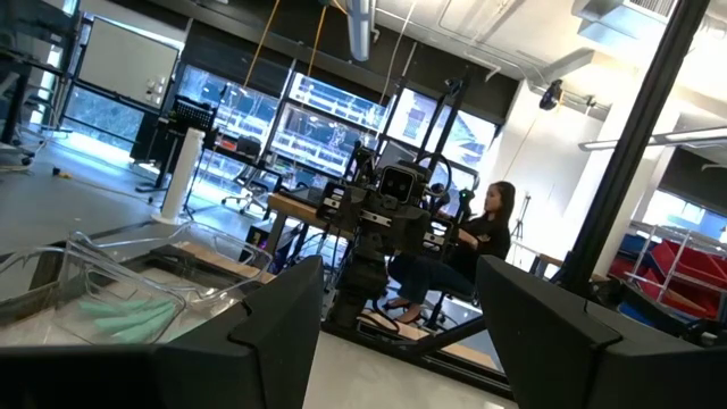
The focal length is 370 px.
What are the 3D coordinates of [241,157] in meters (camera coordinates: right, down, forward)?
(-1.333, -0.536, 3.884)

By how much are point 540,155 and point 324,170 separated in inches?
105.53

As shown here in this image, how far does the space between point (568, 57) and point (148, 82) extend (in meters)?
4.528

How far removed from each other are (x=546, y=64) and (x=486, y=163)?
51.67 inches

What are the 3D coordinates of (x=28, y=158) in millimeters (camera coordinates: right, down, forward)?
(-3096, -453, 3326)

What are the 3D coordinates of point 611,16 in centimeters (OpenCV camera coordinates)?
(177.7, -139.3, 264.3)

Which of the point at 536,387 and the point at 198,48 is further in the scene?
the point at 198,48

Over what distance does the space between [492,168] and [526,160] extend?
43.1 centimetres

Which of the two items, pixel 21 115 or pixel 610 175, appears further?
pixel 21 115

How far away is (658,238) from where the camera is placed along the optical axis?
143.89 inches

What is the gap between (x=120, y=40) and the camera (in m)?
3.884

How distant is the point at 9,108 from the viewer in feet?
10.898

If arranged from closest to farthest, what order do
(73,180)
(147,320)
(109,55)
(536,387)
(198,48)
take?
(536,387), (147,320), (73,180), (109,55), (198,48)

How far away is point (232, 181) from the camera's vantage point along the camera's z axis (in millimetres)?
3993

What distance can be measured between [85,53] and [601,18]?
488.8 cm

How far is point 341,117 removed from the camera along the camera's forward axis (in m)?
4.499

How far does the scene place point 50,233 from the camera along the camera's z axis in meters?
2.300

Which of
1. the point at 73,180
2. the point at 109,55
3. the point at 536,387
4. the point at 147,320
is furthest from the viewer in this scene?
the point at 109,55

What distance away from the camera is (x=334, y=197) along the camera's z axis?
515 mm

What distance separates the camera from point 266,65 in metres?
4.330

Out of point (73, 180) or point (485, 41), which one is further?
point (485, 41)

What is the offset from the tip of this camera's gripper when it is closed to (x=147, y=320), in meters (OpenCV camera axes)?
(-0.287, 0.123, 0.348)

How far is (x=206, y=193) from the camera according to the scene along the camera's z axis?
3897 millimetres

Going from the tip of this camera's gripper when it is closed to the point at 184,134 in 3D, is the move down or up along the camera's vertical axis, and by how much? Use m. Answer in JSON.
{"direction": "up", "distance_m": 0.753}

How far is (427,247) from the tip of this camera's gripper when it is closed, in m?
0.400

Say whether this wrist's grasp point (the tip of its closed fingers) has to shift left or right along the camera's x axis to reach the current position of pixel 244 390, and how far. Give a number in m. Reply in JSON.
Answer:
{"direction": "left", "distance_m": 0.029}

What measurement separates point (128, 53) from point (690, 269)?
6073 mm
